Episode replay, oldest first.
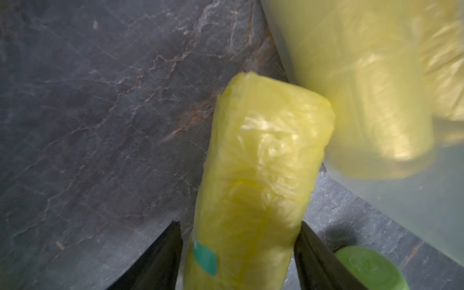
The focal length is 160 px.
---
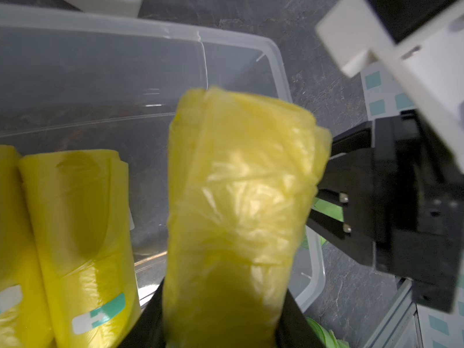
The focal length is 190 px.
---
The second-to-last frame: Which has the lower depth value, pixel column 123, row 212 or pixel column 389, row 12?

Pixel column 123, row 212 and pixel column 389, row 12 differ in depth, and the closer of them is pixel column 389, row 12.

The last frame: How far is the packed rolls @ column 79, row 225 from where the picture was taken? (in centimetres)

The distance between the camera and the packed rolls @ column 79, row 225 comes out to 11.3 cm.

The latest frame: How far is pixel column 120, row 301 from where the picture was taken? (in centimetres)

The camera sees pixel column 120, row 301 at a depth of 12.5 cm.

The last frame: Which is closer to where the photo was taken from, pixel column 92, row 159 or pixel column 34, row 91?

When pixel column 92, row 159 and pixel column 34, row 91 are compared by distance to the camera, the closer is pixel column 92, row 159.

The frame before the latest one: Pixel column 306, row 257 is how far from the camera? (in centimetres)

Pixel column 306, row 257 sits 7.6 cm from the camera.

